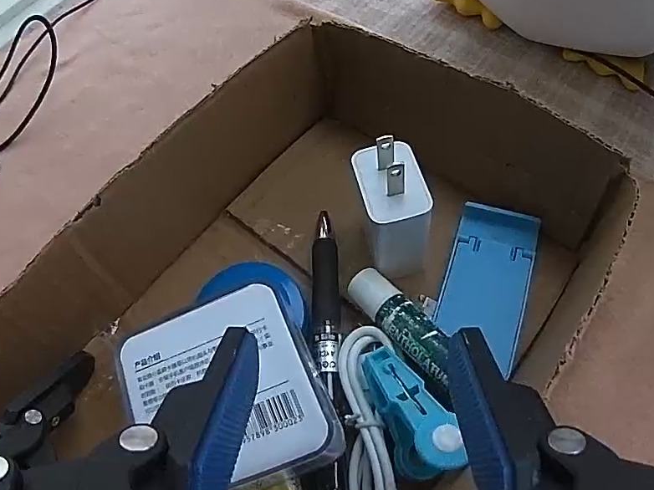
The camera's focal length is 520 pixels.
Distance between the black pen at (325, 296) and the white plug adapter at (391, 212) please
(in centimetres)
4.9 centimetres
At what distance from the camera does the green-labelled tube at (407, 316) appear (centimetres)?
19.1 centimetres
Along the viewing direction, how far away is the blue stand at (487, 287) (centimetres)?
21.0 centimetres
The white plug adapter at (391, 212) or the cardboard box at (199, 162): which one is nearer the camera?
the white plug adapter
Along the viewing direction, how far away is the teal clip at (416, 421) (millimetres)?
160 millimetres
